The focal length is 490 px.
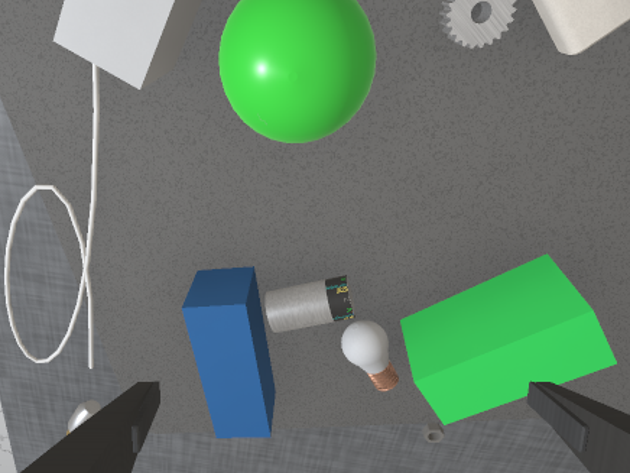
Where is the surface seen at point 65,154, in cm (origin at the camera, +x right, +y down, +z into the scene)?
(-14.1, -4.6, 27.1)

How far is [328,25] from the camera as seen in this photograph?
188 millimetres

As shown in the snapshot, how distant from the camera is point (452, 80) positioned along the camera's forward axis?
25.5 centimetres

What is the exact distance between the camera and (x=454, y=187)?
0.916 feet

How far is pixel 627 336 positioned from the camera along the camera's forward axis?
32.2cm

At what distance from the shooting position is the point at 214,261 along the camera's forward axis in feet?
0.988

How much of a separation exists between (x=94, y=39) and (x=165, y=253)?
0.451ft

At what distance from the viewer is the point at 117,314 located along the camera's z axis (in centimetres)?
32.0

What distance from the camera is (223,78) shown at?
20.7 centimetres

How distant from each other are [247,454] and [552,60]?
13.07 inches

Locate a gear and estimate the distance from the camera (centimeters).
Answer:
(490, 10), 22.9 centimeters

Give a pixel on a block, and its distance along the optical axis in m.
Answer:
[503,340], 0.260 m

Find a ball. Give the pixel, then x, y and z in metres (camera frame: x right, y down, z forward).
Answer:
(296,58), at (-0.007, -0.065, 0.187)

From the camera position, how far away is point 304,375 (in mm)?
342

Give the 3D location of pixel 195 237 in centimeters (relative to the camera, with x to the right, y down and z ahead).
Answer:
(-7.3, 0.1, 29.4)

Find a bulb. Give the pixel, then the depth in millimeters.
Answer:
[370, 352], 296 millimeters

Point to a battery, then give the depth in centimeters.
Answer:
(309, 304), 28.6 centimeters
